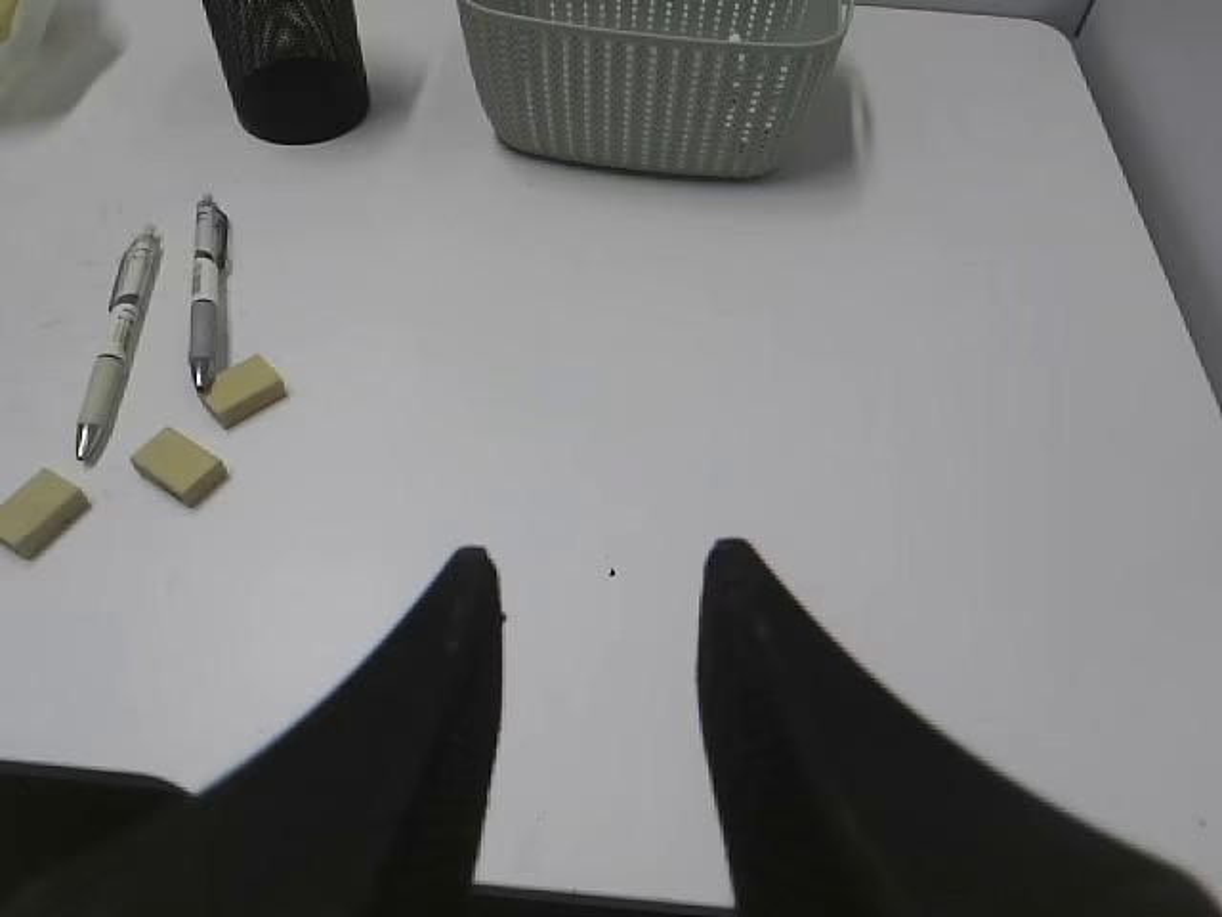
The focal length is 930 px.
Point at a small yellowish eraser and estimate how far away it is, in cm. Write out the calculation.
Pixel: (48, 505)
Edge pixels: (18, 491), (57, 534)
Size in pixels = sqrt((57 - 18)^2 + (534 - 491)^2) = 58 px
True size: about 2.3 cm
Depth = focal length * true size / size in pixels = 930 * 2.3 / 58 = 36.9 cm
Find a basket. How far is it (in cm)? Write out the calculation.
Pixel: (684, 86)
Edge pixels: (478, 88), (816, 88)
Size in pixels = 816 - 478 = 338 px
True size: about 17.5 cm
Depth = focal length * true size / size in pixels = 930 * 17.5 / 338 = 48.2 cm
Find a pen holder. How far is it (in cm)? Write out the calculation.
Pixel: (291, 52)
Edge pixels: (224, 72), (365, 72)
Size in pixels = 365 - 224 = 141 px
True size: about 7.3 cm
Depth = focal length * true size / size in pixels = 930 * 7.3 / 141 = 48.1 cm
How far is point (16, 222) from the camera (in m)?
0.472
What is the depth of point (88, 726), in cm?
32.4
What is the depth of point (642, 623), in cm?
35.4
